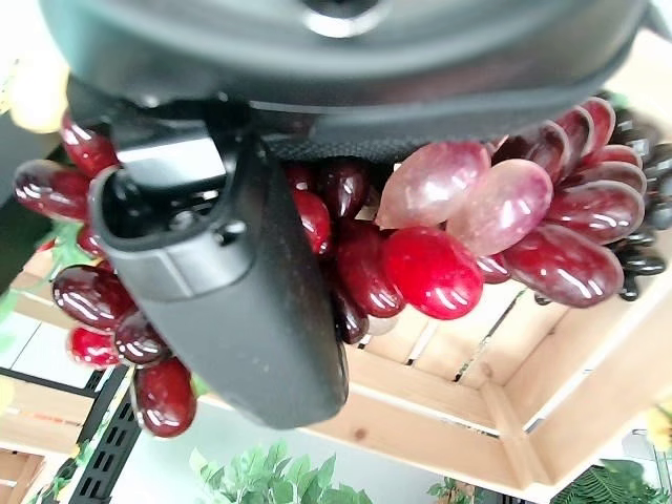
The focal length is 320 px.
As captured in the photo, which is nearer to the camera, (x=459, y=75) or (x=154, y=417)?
(x=459, y=75)

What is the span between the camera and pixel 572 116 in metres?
0.088

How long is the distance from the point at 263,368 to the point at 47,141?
0.391ft

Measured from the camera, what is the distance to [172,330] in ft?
0.188

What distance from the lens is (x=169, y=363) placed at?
96 millimetres

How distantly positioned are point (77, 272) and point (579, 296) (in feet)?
0.453

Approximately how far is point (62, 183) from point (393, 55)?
0.104m

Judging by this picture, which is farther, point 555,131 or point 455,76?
point 555,131

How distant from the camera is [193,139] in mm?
51

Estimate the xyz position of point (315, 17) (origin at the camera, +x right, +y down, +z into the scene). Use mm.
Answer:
(-2, -31, 40)

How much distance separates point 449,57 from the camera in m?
0.045

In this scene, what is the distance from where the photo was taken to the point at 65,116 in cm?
9.2

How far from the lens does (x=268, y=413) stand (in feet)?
0.267

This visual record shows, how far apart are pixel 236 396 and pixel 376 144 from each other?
2.62 inches

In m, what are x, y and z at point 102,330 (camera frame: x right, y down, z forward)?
(-0.070, 0.021, 0.095)

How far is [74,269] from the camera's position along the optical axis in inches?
3.68

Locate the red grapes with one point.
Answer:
[441, 263]

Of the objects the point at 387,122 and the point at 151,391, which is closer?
the point at 387,122
